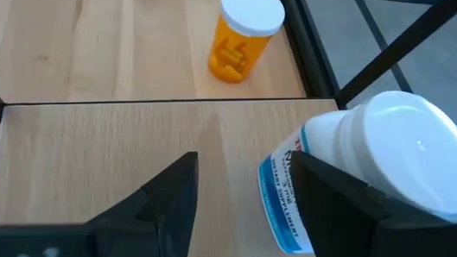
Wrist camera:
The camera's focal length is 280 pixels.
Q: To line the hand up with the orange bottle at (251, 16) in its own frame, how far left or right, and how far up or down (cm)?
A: right by 0.9 cm, then up by 5.5 cm
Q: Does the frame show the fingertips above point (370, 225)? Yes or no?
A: yes
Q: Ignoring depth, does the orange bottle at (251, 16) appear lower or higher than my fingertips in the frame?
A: higher
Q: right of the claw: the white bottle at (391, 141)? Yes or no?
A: yes
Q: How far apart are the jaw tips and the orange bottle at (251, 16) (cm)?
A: around 11.4 cm
